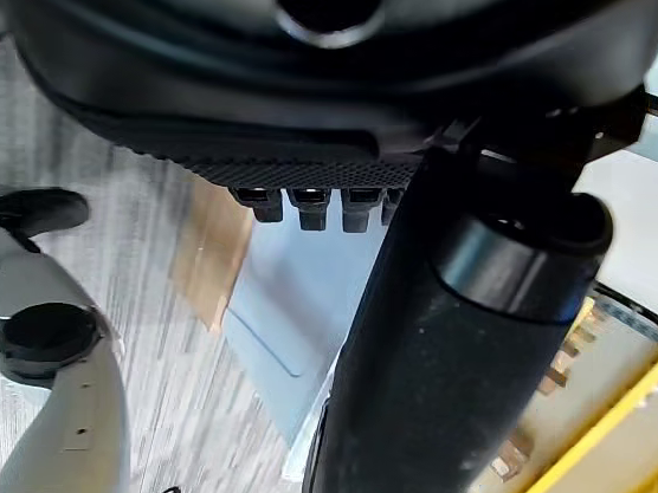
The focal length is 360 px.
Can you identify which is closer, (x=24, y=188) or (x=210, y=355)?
(x=24, y=188)

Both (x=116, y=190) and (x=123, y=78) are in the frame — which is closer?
(x=123, y=78)

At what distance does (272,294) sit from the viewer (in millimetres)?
569

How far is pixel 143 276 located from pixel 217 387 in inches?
21.09

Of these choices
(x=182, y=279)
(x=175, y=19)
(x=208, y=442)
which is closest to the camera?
(x=175, y=19)

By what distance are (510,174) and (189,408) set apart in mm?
1249

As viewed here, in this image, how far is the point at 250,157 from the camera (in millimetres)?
68

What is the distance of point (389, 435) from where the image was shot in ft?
0.228

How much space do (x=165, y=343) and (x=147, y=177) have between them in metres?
0.439

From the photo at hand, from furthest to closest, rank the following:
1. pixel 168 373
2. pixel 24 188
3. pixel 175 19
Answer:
pixel 168 373
pixel 24 188
pixel 175 19

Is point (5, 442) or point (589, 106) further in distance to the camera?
point (5, 442)

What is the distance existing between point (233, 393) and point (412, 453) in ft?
4.191

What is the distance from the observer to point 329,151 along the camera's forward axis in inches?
2.44

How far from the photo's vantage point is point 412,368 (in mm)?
61

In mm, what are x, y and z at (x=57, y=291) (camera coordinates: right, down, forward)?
(-300, 50, 410)

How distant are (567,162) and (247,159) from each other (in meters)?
0.054

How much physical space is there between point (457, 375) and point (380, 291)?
0.019 metres

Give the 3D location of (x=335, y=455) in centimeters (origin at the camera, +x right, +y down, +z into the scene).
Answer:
(0.1, 4.7, 8.0)

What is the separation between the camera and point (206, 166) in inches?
3.03

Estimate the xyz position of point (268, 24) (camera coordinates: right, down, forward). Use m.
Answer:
(-0.007, -0.026, 0.043)

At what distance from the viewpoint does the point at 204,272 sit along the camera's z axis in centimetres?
70.5

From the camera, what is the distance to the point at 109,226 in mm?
660

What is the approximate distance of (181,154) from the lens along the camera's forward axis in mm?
64
